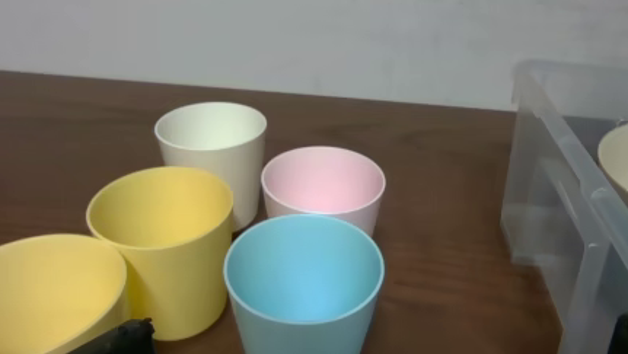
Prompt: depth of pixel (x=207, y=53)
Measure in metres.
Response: 0.608 metres

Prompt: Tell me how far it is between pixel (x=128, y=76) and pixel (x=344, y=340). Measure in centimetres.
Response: 53.2 centimetres

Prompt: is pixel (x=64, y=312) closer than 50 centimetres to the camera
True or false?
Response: true

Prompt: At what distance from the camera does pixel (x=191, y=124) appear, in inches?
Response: 15.0 inches

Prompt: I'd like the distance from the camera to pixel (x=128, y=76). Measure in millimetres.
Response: 641 millimetres

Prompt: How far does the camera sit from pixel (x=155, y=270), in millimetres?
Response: 251 millimetres

